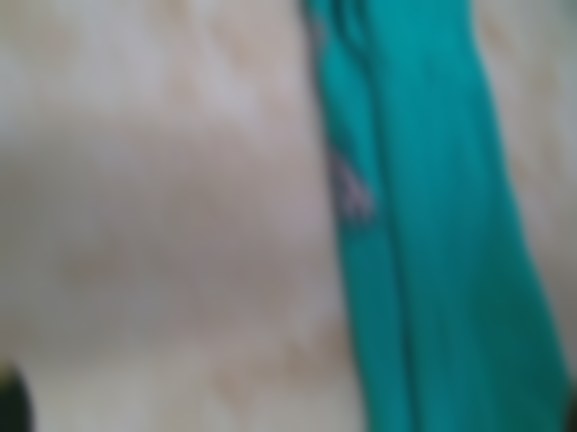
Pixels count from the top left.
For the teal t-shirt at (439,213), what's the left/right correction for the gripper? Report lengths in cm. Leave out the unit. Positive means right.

8.4

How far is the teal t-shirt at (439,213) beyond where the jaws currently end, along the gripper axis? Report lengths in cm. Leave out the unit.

21.4

